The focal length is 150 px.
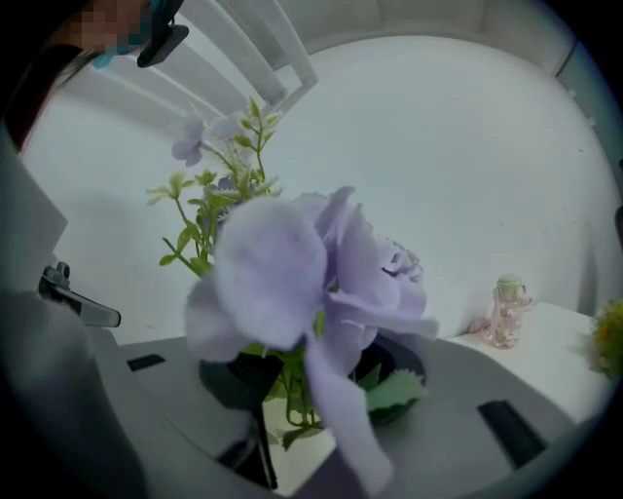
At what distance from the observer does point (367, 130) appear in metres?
0.45

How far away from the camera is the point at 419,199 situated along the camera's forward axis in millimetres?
380

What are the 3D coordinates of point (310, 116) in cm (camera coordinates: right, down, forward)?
(-1.4, -59.6, 54.4)

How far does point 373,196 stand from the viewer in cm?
43.3

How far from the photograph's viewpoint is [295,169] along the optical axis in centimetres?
54.6

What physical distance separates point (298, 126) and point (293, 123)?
0.144ft

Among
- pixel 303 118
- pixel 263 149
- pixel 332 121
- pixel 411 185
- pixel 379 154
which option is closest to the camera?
pixel 411 185

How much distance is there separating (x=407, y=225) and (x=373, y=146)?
30.0 centimetres

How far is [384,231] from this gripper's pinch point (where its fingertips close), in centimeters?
39.3

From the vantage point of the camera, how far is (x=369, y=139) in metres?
0.44

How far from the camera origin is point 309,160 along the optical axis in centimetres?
52.7

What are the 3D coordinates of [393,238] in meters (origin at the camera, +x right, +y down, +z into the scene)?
(0.239, -0.025, 0.405)

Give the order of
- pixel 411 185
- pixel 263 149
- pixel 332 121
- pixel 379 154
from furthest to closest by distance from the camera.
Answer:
pixel 263 149 > pixel 332 121 > pixel 379 154 > pixel 411 185

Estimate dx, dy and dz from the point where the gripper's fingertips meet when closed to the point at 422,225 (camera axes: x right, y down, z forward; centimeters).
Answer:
(33.1, -11.6, 26.8)

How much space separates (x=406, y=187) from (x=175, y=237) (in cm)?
74.9

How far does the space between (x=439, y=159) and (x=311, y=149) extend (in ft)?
1.53

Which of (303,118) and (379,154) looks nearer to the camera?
(379,154)

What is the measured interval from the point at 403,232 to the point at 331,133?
0.47 meters

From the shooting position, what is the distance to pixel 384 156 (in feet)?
1.38

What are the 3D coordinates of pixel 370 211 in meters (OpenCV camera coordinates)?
(0.178, -0.108, 0.434)

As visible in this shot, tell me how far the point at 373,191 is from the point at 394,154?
15.9 cm

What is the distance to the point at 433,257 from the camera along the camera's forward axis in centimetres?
35.8

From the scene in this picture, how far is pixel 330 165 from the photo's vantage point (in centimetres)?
49.3

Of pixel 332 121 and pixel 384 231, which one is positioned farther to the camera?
pixel 332 121

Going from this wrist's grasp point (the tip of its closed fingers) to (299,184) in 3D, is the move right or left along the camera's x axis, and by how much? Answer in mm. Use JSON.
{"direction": "left", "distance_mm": 46}
